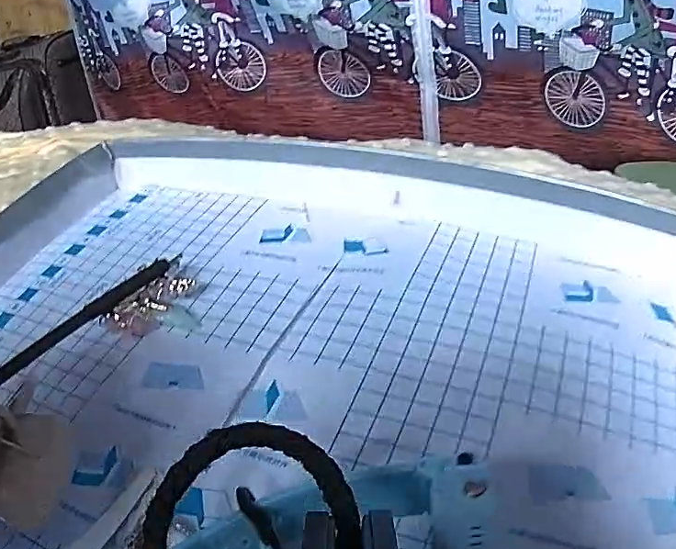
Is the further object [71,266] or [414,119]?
[414,119]

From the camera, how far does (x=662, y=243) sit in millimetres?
236

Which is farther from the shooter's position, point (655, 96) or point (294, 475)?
point (655, 96)

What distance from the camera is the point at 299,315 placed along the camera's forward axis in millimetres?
232

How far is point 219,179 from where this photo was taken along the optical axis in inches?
12.67

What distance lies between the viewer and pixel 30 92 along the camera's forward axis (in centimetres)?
112.4

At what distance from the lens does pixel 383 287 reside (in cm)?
24.2

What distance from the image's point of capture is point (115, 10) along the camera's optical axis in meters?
0.99

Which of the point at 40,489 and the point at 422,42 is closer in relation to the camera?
the point at 40,489

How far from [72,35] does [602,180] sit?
1.29m

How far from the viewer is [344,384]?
19.9 centimetres

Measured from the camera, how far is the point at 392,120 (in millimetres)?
928

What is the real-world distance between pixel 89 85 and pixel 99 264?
1072 millimetres

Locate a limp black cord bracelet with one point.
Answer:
[253,518]

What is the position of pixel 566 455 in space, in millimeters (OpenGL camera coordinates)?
(75, -57, -167)

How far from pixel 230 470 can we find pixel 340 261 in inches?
4.60

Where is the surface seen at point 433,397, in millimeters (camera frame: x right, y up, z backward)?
(33, -42, -191)
